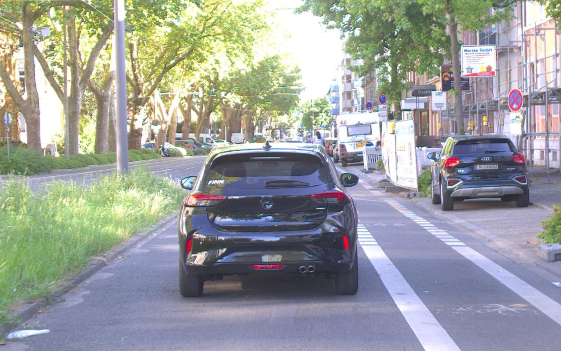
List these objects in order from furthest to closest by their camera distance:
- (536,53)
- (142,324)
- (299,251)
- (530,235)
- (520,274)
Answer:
(536,53), (530,235), (520,274), (299,251), (142,324)

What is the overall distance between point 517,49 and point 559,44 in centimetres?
567

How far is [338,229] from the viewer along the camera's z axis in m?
11.8

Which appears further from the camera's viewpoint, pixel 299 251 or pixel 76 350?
pixel 299 251

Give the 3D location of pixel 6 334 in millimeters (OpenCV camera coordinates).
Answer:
(-2034, 1172, 10053)

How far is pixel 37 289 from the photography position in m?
12.0

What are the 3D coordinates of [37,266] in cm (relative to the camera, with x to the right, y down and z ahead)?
(-225, 84, 1253)

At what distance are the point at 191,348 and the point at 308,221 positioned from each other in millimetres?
2481

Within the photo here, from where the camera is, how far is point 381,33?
5429 centimetres

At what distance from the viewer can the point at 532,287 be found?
1358cm

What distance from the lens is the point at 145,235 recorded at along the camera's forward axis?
1952 centimetres

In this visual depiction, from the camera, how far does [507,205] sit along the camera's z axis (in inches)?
1113

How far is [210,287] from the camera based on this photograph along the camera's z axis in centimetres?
1236

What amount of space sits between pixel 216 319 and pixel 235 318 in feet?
0.53

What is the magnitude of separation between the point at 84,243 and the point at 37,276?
255 centimetres

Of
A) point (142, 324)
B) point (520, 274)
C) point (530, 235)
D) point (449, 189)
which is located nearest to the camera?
point (142, 324)

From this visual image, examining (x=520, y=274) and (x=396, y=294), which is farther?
(x=520, y=274)

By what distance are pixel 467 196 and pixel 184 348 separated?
58.8 feet

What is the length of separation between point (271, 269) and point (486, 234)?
10.0m

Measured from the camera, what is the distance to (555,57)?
45952mm

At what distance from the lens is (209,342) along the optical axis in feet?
32.9

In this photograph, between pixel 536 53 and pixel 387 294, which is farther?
pixel 536 53

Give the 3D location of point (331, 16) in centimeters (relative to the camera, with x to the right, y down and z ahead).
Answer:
(202, -631, 5369)
